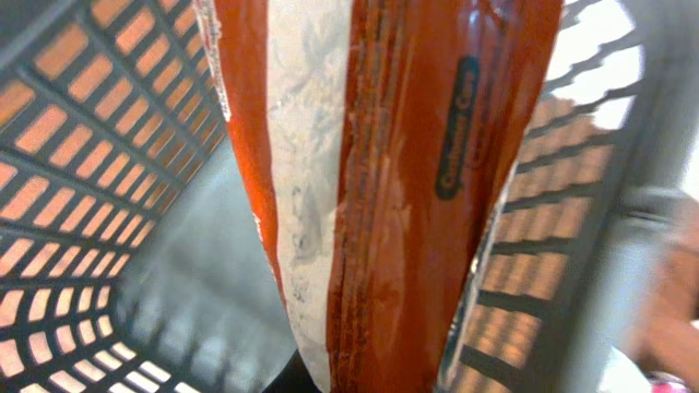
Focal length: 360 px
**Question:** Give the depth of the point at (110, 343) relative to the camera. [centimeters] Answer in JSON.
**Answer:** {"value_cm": 30.0}

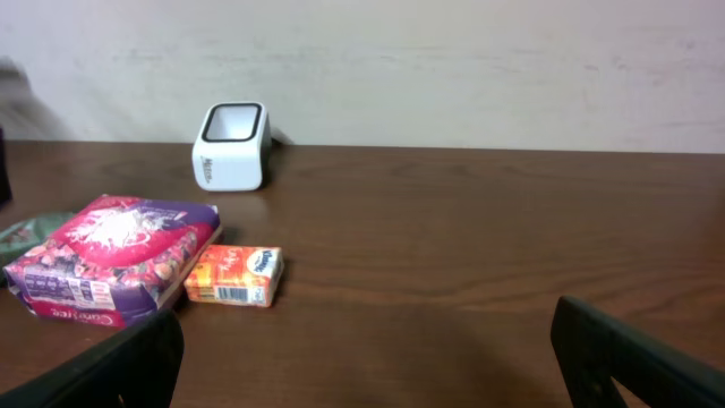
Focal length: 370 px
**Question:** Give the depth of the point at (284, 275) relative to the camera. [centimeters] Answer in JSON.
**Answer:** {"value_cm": 34.8}

